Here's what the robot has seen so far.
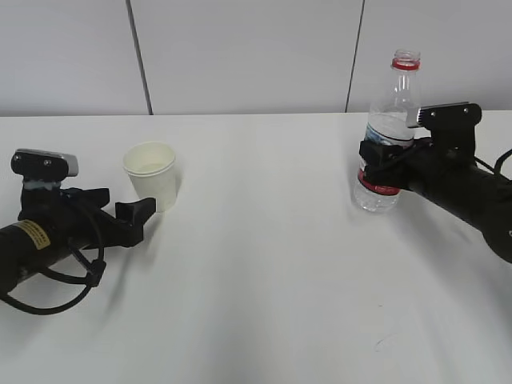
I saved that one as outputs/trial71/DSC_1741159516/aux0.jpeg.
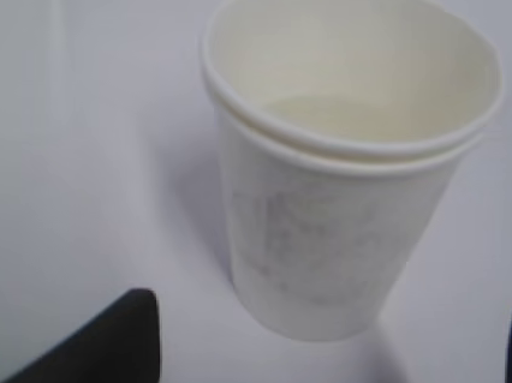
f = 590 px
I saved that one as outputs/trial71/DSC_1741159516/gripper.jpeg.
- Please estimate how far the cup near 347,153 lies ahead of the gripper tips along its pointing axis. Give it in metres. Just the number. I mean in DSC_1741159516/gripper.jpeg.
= 0.007
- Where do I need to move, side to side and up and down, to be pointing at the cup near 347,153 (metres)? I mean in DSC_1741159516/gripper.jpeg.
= right: 0.001, up: 0.034
